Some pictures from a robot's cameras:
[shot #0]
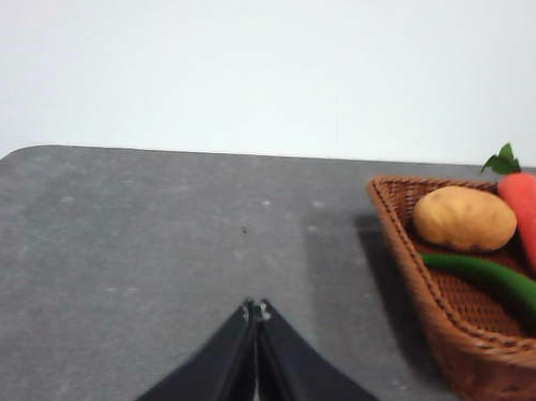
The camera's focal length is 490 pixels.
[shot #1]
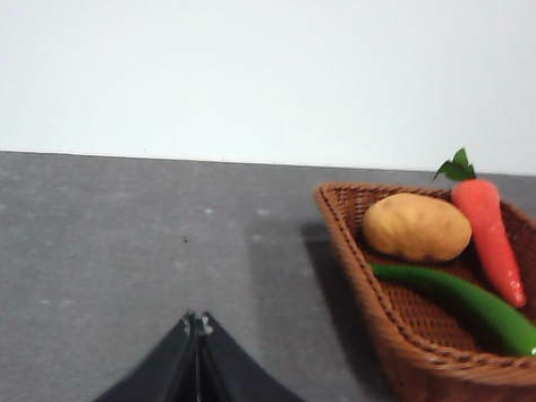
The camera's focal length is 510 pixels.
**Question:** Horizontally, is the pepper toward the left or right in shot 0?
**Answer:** Right

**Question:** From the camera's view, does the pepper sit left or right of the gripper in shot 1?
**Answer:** Right

